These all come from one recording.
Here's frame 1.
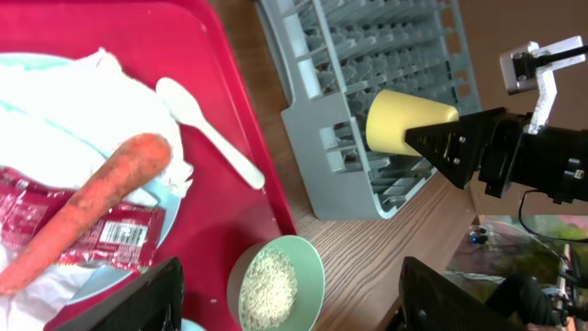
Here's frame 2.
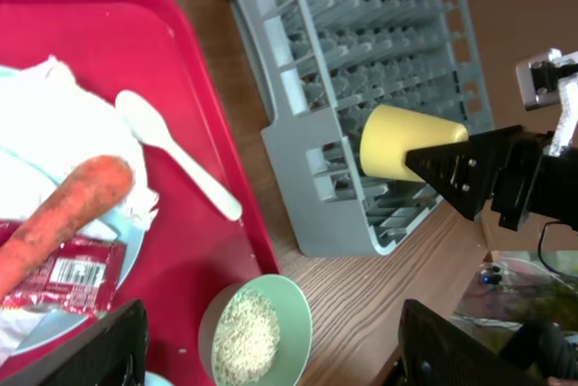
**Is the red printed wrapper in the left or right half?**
Left.

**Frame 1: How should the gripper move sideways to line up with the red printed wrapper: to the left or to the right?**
Left.

